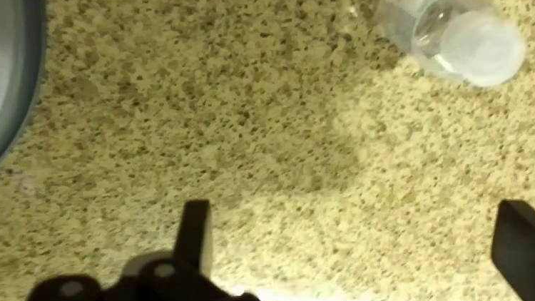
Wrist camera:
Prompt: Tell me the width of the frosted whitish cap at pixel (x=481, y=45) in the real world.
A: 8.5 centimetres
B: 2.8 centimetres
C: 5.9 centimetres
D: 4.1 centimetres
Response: B

